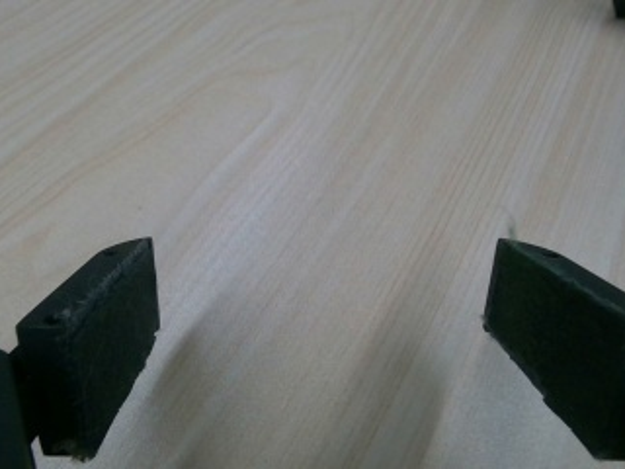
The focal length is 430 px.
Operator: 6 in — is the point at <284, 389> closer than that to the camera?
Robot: yes
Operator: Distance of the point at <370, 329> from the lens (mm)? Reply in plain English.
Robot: Looking through the camera, the point at <370, 329> is about 119 mm away.
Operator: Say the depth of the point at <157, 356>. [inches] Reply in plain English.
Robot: Relative to the camera, the point at <157, 356> sits at a depth of 4.3 in.
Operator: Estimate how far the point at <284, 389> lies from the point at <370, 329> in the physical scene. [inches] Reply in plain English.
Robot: The distance of the point at <370, 329> from the point at <284, 389> is about 1.1 in.
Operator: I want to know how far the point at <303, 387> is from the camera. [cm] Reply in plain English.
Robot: From where the picture was taken, the point at <303, 387> is about 11.0 cm away.
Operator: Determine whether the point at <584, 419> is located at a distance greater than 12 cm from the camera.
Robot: no
